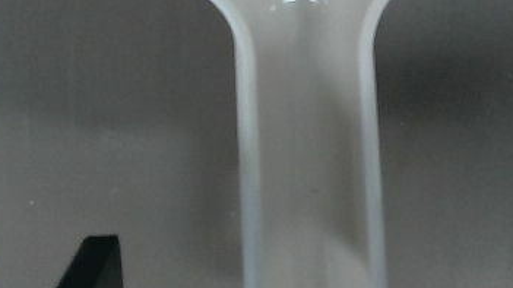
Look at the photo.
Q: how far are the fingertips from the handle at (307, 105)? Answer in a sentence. Measured at the fingertips, my distance to the handle at (307, 105) is 3.3 centimeters.
